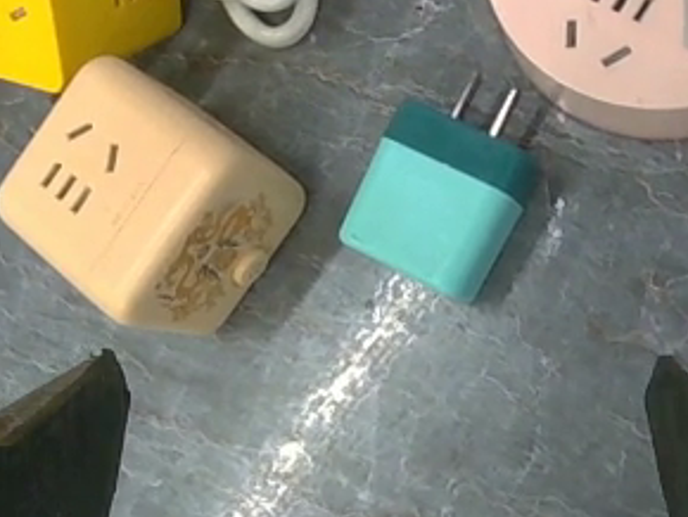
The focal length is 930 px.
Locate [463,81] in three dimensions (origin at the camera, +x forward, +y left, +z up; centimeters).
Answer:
(28.2, -3.7, 5.4)

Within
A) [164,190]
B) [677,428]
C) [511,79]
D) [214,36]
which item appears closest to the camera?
[677,428]

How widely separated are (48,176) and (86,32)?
48 mm

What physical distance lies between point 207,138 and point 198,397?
92mm

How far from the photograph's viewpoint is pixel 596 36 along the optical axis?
240mm

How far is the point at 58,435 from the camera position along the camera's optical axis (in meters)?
0.13

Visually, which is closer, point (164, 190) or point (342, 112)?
point (164, 190)

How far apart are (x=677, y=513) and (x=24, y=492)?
90 mm

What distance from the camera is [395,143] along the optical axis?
257mm

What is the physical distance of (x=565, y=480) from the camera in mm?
254

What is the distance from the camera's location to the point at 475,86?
278 millimetres

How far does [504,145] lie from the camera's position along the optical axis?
248 millimetres

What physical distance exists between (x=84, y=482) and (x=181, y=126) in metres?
0.13

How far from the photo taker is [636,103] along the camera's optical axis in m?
0.23

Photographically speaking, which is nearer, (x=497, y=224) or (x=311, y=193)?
(x=497, y=224)

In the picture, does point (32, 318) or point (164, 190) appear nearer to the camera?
point (164, 190)

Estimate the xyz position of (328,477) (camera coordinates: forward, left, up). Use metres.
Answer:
(0.278, 0.004, -0.065)

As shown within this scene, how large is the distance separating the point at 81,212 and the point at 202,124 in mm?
40

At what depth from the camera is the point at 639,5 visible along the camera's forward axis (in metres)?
0.24

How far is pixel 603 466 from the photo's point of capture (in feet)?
0.82

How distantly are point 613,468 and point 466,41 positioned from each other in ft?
0.44

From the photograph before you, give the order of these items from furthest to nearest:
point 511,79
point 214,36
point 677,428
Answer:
point 214,36 > point 511,79 > point 677,428

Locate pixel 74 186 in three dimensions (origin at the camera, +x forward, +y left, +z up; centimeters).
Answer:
(25.5, 7.2, 2.0)
